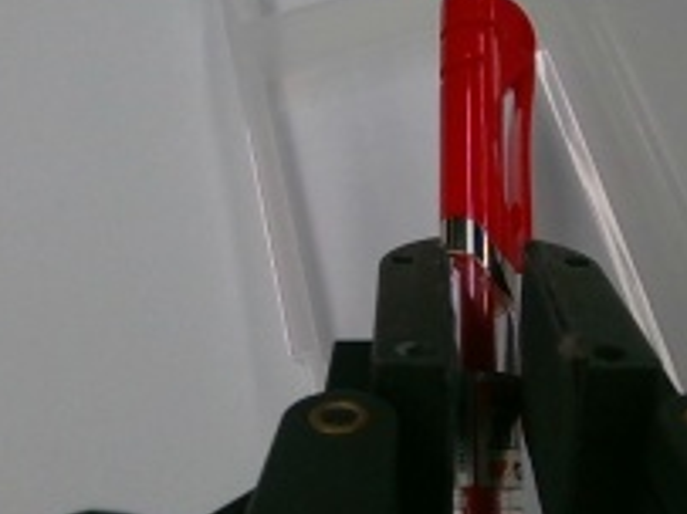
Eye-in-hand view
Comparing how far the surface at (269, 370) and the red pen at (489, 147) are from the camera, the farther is the surface at (269, 370).
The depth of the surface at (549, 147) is 16 centimetres.
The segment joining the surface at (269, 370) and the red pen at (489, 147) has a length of 7 centimetres.
